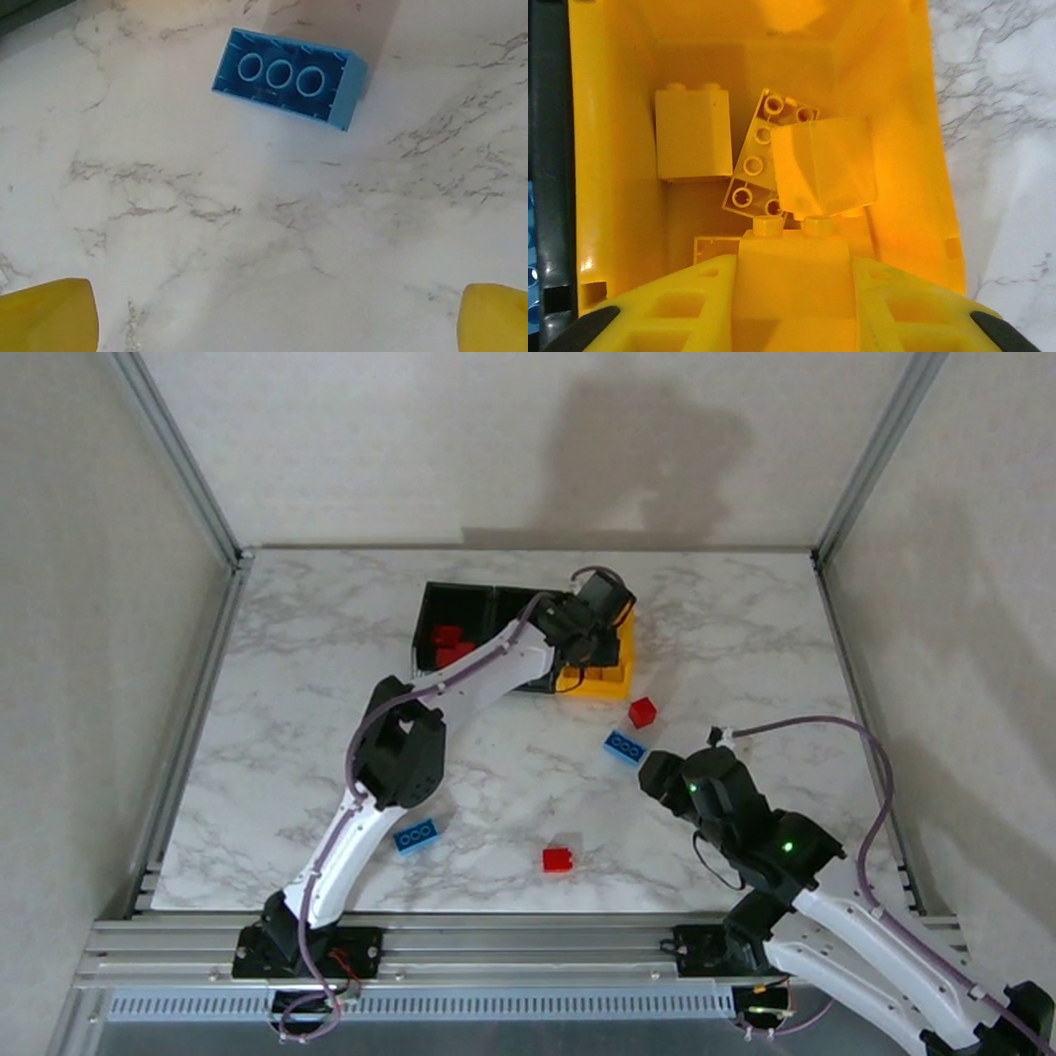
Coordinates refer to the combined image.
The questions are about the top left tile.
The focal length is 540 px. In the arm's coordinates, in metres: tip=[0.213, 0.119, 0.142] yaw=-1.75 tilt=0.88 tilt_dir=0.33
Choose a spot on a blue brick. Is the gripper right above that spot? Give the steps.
Blue brick: pixel (289, 79)
Going straight down, the gripper lands at: (459, 292)
Offset right in the picture ~ -0.056 m
Offset up in the picture ~ 0.086 m
Picture right, in the arm's axes = (cos(yaw), sin(yaw)) = (cos(-1.75), sin(-1.75)) = (-0.178, -0.984)
Picture up, in the arm's axes = (-sin(yaw), cos(yaw)) = (0.984, -0.178)
Move = offset right * picture right + offset up * picture up = -0.056 * (-0.178, -0.984) + 0.086 * (0.984, -0.178) = (0.095, 0.040) m
Target = tip + move = (0.213, 0.119) + (0.095, 0.040) = (0.308, 0.159) m
Length of the move = sqrt(0.095**2 + 0.040**2) = 0.103 m
Lined up (within 0.02 m)? 0.103 >= 0.02, so no
